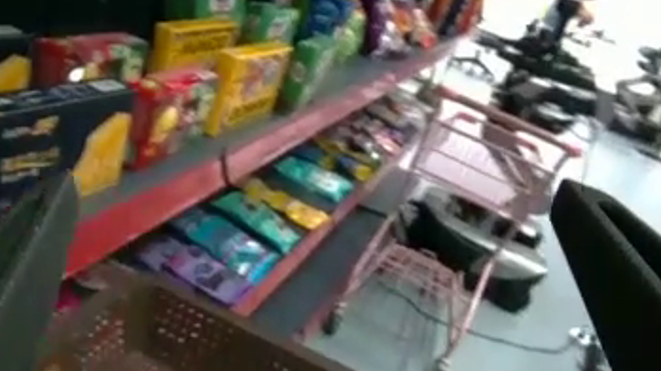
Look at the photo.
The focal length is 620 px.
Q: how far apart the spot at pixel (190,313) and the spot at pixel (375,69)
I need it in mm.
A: 976mm or so.
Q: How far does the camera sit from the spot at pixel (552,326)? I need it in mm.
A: Around 2573mm.
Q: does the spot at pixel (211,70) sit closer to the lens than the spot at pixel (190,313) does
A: No.
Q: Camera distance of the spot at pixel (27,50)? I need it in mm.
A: Somewhere near 606mm.
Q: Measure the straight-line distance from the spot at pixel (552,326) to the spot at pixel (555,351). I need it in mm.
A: That's roughly 157mm.
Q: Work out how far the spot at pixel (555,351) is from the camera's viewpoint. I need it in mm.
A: It's about 2434mm away.
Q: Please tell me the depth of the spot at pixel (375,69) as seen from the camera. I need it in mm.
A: 1428mm, roughly.
